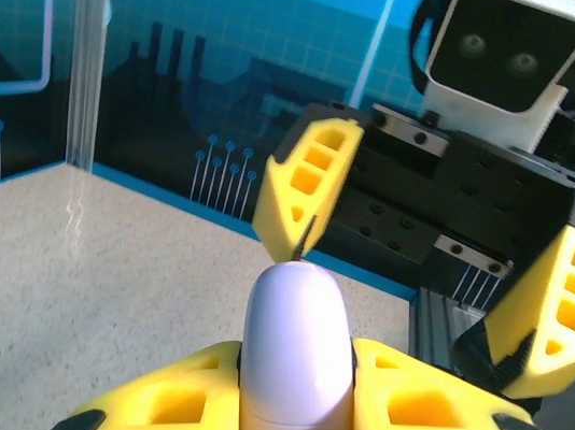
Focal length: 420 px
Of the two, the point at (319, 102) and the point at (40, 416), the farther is the point at (319, 102).
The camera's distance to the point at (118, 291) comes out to 54.2 cm.
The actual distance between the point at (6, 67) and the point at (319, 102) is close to 50.1 cm.
